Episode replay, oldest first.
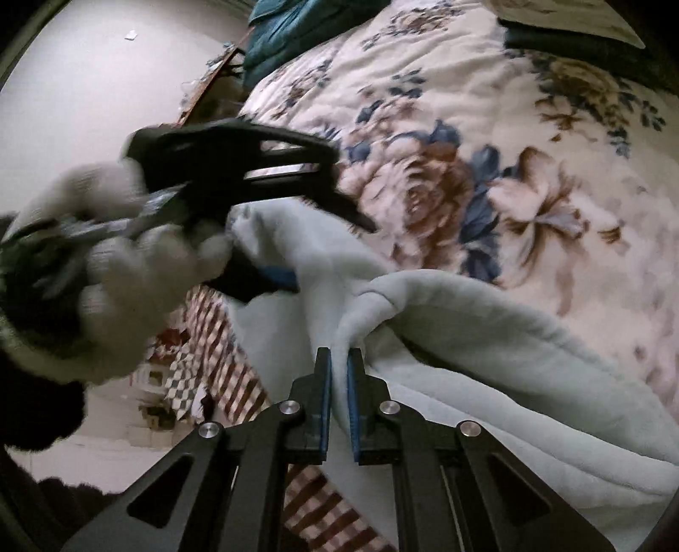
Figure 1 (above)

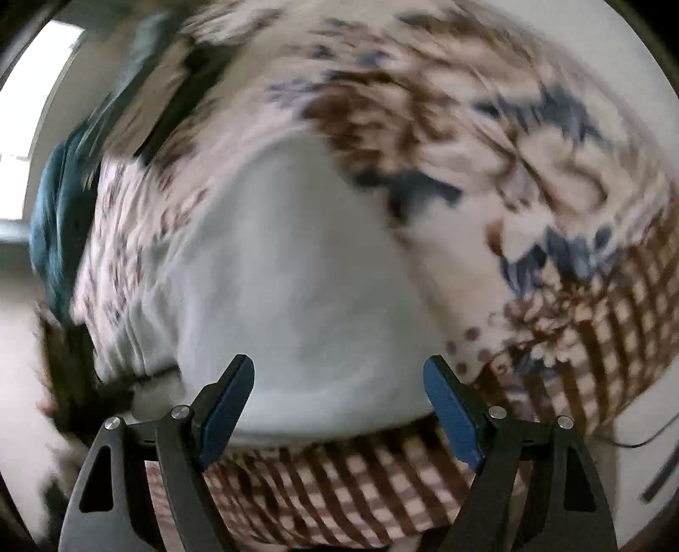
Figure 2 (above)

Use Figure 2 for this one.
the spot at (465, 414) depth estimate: 7 cm
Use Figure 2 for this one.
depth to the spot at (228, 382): 9 cm
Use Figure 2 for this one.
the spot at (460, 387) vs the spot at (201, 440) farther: the spot at (460, 387)
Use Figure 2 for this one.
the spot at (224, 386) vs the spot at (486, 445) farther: the spot at (224, 386)
